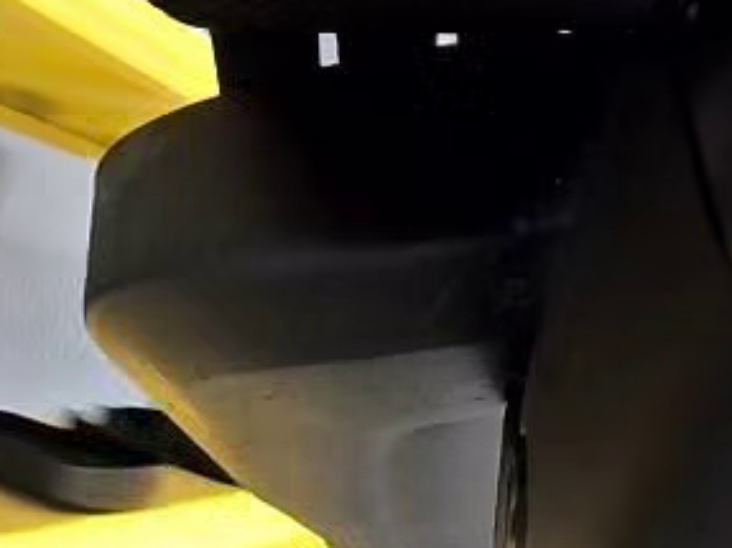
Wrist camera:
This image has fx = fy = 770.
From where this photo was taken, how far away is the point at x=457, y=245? Approx. 7.9 cm.
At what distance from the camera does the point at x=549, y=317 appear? Approx. 7.3 cm.
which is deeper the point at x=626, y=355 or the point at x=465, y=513 The point at x=465, y=513.
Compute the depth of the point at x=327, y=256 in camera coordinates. Approx. 8.4 cm.
